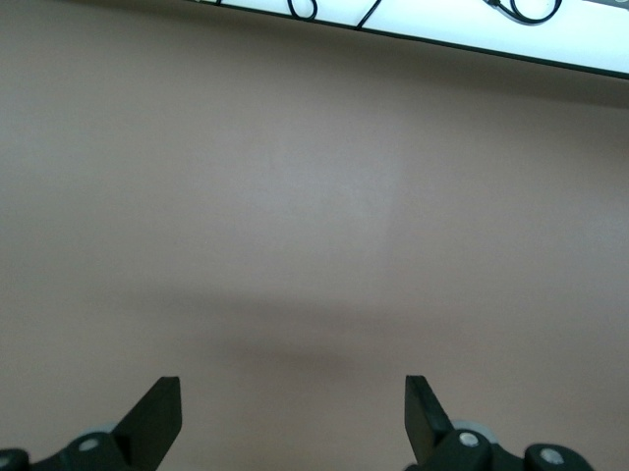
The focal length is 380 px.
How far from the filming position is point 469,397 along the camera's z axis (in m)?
0.597

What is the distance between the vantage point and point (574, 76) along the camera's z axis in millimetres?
588

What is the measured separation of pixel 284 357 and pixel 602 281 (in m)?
0.516

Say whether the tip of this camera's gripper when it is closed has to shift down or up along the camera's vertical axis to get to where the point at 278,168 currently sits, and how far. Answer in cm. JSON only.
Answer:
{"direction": "up", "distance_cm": 17.0}

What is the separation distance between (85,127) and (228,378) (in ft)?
1.422

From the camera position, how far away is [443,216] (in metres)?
0.585

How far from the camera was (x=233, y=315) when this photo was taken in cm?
57.8

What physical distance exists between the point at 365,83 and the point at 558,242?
39.1cm

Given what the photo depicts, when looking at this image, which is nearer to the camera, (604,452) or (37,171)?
(37,171)

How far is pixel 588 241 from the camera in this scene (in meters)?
0.595

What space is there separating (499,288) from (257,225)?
1.277 feet

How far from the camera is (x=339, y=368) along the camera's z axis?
0.588 m

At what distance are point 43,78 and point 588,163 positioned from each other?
836 mm

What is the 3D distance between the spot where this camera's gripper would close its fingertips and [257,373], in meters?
0.450

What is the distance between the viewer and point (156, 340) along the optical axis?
1.888ft

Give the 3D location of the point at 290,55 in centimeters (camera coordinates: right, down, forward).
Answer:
(-4.1, -27.7, 56.8)

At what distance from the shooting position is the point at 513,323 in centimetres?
59.5

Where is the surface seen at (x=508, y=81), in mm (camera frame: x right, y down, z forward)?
(294, -244, 582)

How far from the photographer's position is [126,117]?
1.844 ft

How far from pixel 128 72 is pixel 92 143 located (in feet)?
0.389

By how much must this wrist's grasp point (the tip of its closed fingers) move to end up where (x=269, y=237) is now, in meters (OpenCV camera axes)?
(-0.062, -0.065, 0.412)

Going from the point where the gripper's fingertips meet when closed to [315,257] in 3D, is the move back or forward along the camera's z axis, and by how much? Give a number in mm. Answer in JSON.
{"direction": "forward", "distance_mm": 416}

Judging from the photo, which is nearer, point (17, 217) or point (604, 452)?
point (17, 217)

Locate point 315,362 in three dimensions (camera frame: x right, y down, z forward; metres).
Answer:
(-0.002, 0.189, 0.586)
